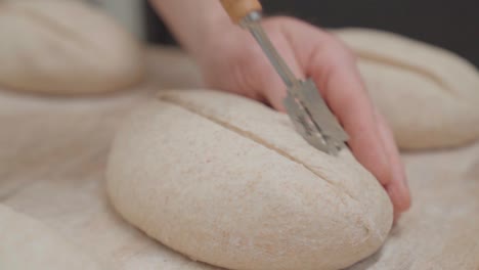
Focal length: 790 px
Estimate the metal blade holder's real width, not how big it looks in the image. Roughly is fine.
2 cm.
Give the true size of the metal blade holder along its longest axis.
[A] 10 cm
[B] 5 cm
A
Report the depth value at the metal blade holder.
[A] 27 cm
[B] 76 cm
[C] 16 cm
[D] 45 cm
D
